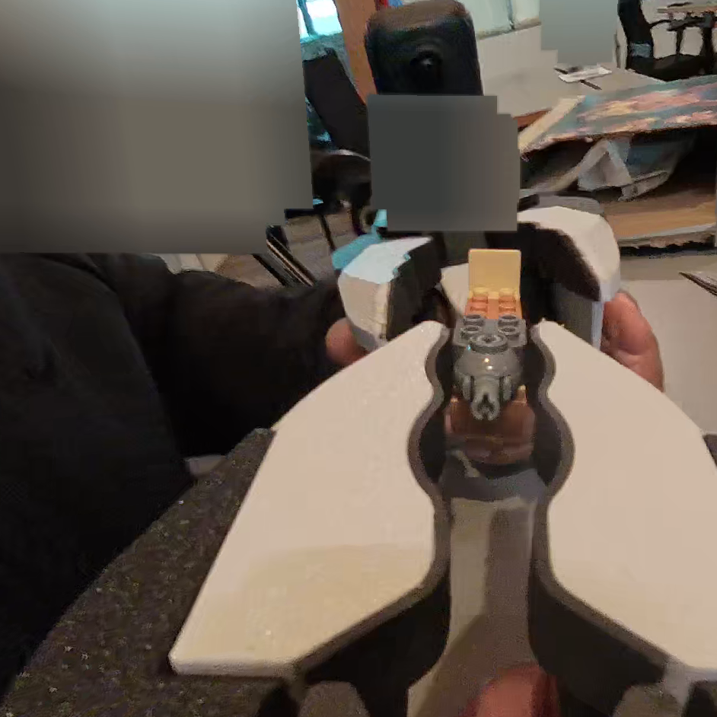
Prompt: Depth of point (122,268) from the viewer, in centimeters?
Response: 40.1 centimeters

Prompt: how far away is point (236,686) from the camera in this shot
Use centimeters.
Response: 6.4 centimeters

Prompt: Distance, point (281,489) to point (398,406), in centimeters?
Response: 2.3 centimeters

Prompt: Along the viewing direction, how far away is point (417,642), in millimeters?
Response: 71 millimeters

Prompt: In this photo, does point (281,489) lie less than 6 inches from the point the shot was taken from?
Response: yes

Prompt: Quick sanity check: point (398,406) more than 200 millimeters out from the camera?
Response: no

